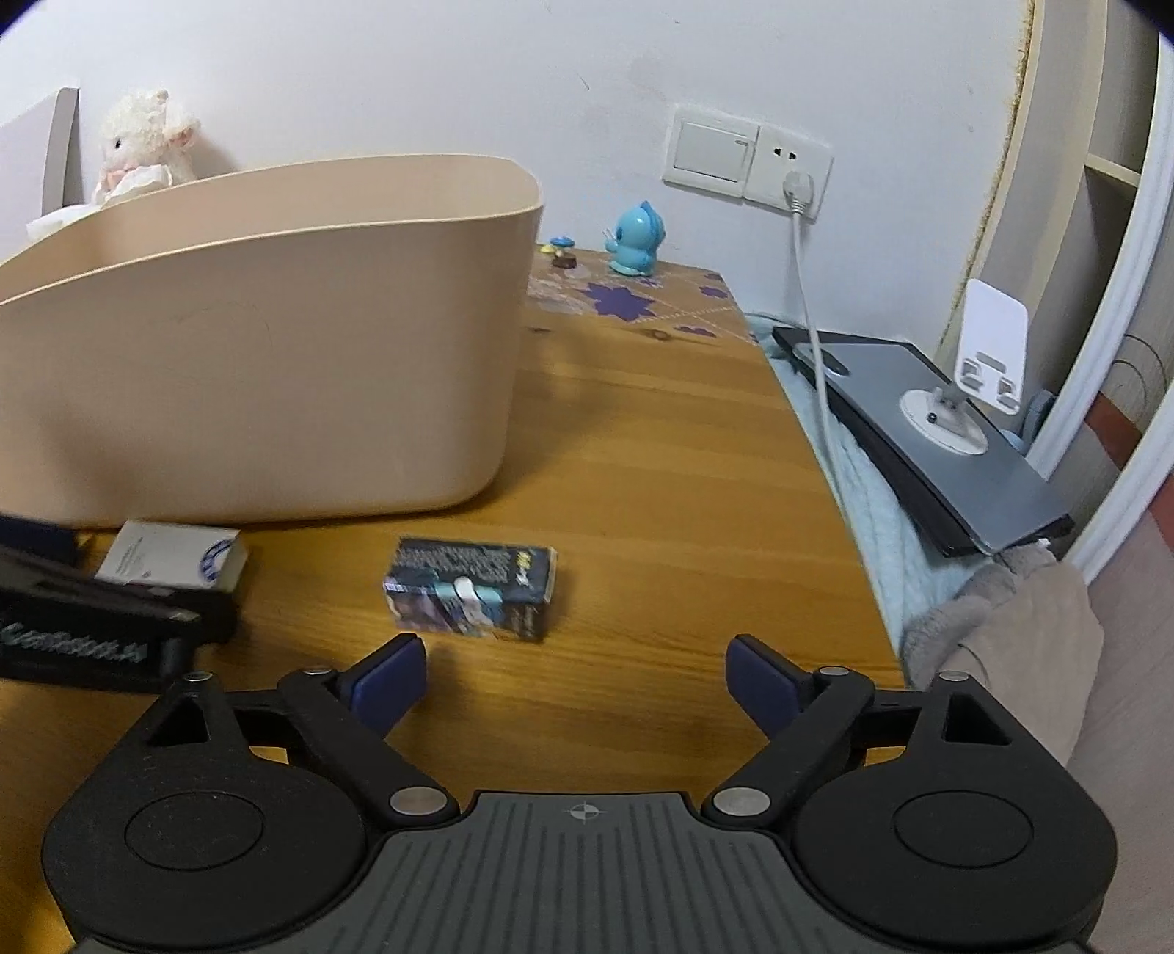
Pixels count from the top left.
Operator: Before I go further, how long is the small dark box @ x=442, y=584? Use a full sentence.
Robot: The object referred to as the small dark box @ x=442, y=584 is roughly 4.8 centimetres long.
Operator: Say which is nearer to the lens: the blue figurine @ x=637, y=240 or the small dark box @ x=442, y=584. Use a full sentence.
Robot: Between the small dark box @ x=442, y=584 and the blue figurine @ x=637, y=240, the nearer to the camera turns out to be the small dark box.
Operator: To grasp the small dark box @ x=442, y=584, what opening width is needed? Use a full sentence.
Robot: The real width of the small dark box @ x=442, y=584 is roughly 2.8 centimetres.
